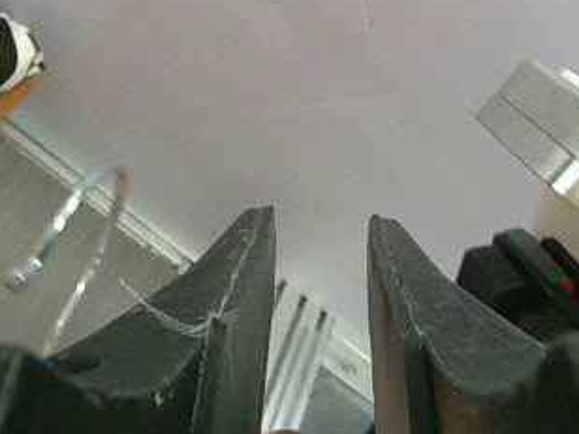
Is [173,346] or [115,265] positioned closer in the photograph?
[173,346]

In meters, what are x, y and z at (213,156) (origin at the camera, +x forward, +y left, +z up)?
(0.723, 0.074, 0.060)

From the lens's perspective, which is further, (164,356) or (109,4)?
(109,4)

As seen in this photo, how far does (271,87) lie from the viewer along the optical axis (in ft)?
2.128

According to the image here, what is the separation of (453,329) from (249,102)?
59.4cm

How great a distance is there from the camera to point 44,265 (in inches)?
25.99

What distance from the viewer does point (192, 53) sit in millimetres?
649

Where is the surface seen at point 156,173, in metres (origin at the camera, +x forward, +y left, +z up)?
(0.761, 0.135, 0.045)

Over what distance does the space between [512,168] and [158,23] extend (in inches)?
13.14

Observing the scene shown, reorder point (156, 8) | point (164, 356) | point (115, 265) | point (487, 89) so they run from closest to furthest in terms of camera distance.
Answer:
point (164, 356) < point (487, 89) < point (156, 8) < point (115, 265)

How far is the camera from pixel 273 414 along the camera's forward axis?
727 mm

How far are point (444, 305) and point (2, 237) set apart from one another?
2.005 feet

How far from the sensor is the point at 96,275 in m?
0.687

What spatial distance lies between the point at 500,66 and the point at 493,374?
21.23 inches

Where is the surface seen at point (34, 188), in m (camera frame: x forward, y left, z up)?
(0.687, 0.232, 0.027)

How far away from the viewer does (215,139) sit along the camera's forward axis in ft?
2.322

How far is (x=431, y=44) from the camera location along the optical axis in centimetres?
57.5

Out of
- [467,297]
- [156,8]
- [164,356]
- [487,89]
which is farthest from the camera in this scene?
[156,8]

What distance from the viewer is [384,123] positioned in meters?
0.640

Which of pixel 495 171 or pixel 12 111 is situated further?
pixel 12 111

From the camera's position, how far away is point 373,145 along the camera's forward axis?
2.165 feet

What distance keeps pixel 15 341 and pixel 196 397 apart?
593mm

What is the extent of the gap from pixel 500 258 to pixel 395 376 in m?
0.138
